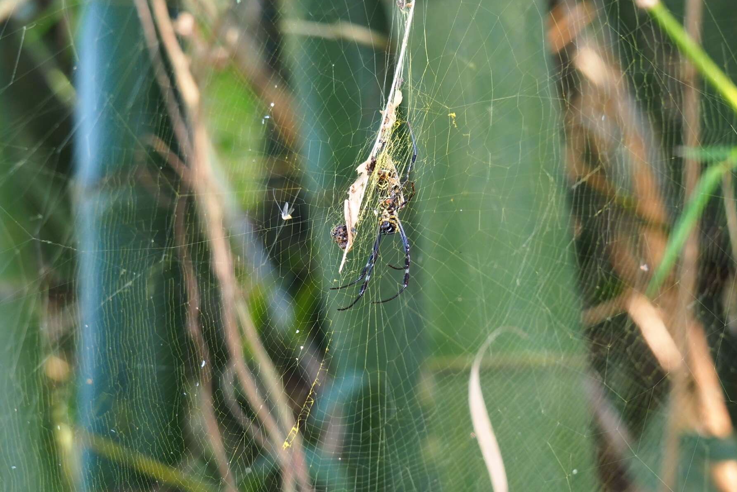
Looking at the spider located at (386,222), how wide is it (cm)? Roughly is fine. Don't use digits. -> four centimetres
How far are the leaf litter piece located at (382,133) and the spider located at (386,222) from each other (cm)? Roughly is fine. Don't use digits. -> eight centimetres
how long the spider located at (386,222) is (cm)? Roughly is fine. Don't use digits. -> ten centimetres
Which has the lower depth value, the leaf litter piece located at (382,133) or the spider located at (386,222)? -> the leaf litter piece
